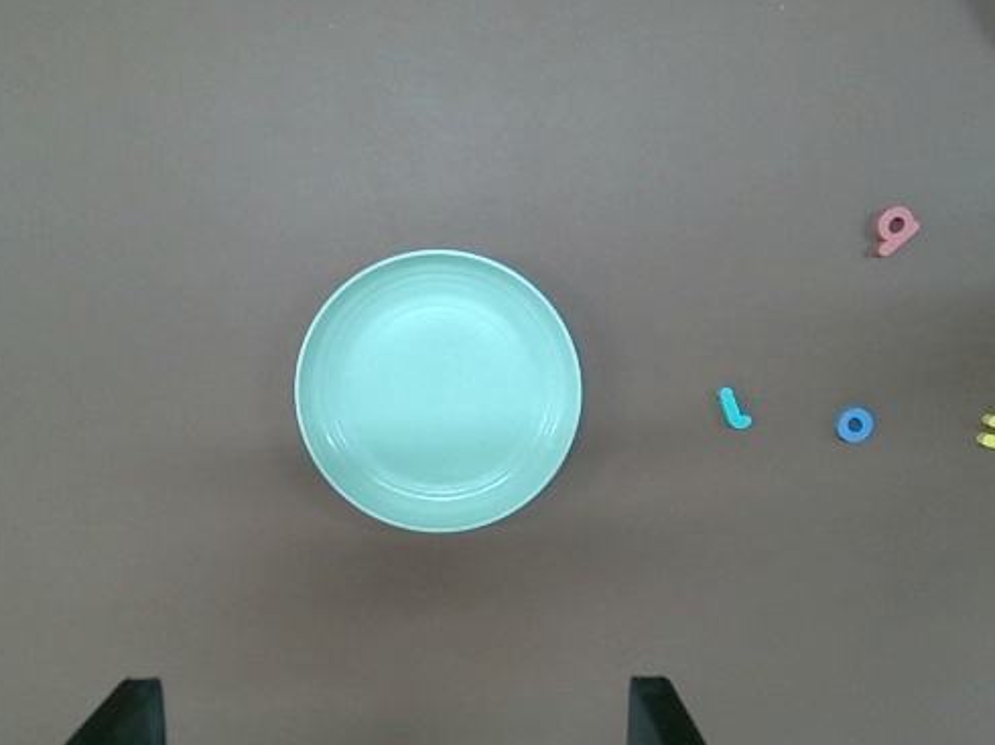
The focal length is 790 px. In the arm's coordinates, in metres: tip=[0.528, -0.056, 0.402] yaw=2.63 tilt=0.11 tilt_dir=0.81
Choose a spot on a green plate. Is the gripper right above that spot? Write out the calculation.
Green plate: at (439, 378)
Where the gripper would land: (449, 373)
Offset right in the picture ≈ -0.007 m
Offset up in the picture ≈ -0.004 m
Picture right, in the arm's axes = (cos(yaw), sin(yaw)) = (cos(2.63), sin(2.63)) = (-0.872, 0.490)
Picture up, in the arm's axes = (-sin(yaw), cos(yaw)) = (-0.490, -0.872)
Move = offset right · picture right + offset up · picture up = -0.007 · (-0.872, 0.490) + (-0.004) · (-0.490, -0.872) = (0.008, 0.000) m
Goal = tip + move = (0.528, -0.056) + (0.008, 0.000) = (0.536, -0.056) m
Length of the move = √(0.008² + 0.000²) = 0.008 m
Lined up (within 0.02 m)? 0.008 < 0.02, so yes
